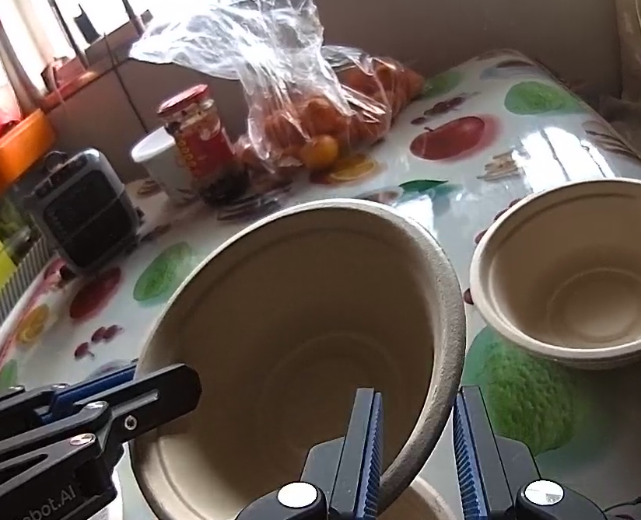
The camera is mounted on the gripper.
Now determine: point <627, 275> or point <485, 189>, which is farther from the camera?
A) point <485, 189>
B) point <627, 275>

A

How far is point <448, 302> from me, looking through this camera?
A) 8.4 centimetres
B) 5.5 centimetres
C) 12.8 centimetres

C

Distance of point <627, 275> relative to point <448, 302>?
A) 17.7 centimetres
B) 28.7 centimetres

A

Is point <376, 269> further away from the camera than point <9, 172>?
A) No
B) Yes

A

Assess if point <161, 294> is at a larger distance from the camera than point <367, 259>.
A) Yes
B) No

A

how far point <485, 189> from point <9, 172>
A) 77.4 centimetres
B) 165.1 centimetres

A

